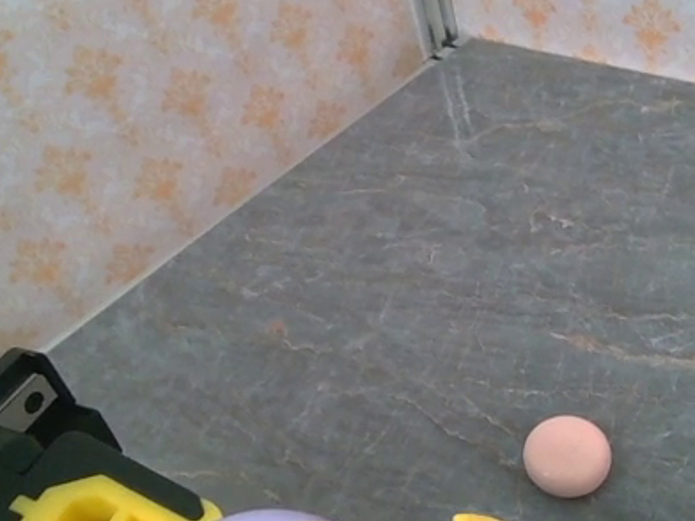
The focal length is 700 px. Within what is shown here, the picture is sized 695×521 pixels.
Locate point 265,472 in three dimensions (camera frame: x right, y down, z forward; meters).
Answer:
(-0.055, 0.142, 0.464)

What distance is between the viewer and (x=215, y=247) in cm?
67.5

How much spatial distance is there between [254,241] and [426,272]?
0.609 feet

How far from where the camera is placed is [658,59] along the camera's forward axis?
2.221 feet

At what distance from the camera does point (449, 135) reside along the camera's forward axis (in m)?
0.692

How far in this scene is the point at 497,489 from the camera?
1.318 feet

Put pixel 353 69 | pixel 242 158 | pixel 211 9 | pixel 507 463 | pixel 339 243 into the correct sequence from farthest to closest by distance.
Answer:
pixel 353 69, pixel 242 158, pixel 211 9, pixel 339 243, pixel 507 463

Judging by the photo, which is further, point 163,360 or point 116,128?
point 116,128

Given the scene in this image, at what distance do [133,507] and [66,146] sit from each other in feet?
1.897

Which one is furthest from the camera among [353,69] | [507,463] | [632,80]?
[353,69]

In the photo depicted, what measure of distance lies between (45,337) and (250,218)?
0.805 ft

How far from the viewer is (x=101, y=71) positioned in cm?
66.5

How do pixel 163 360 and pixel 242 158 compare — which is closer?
pixel 163 360

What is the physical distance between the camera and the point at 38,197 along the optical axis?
0.669m

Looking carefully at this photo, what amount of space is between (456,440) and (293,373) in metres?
0.144

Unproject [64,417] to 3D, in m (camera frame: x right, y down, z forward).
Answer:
(-0.082, 0.046, 0.204)

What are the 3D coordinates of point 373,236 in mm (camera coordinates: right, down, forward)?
(23, -21, 612)

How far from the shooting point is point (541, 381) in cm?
44.6

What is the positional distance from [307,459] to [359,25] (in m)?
0.552

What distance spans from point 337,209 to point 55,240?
0.278 meters

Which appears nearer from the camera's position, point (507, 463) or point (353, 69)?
point (507, 463)

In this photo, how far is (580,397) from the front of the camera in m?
0.429

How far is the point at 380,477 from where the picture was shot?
0.433 m
